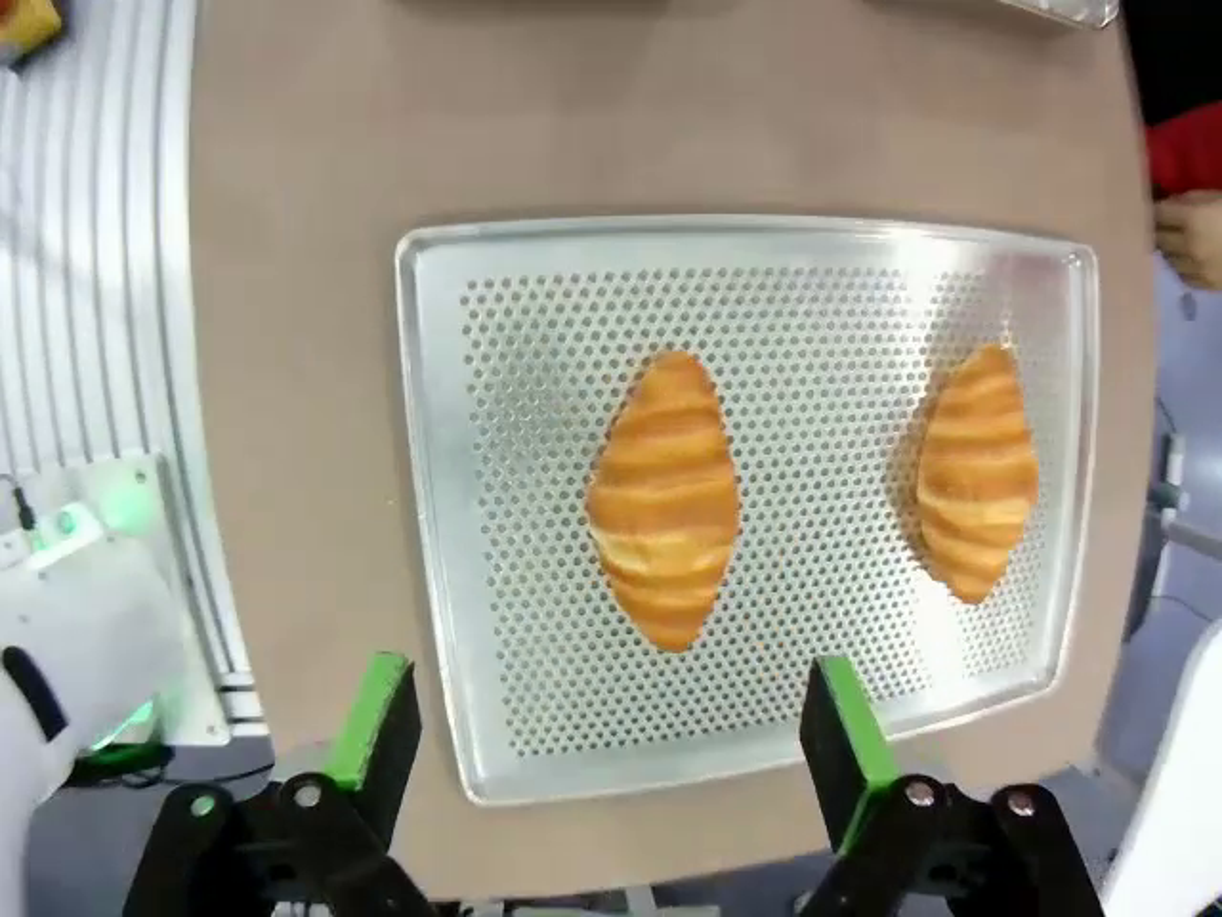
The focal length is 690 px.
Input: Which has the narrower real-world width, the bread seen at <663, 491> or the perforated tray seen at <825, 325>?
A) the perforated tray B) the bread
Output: B
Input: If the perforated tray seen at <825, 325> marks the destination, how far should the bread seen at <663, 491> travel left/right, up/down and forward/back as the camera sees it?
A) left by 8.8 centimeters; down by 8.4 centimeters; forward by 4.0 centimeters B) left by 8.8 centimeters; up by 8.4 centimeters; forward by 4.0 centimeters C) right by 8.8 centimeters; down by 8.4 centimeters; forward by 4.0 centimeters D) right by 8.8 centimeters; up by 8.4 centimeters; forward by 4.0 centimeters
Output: D
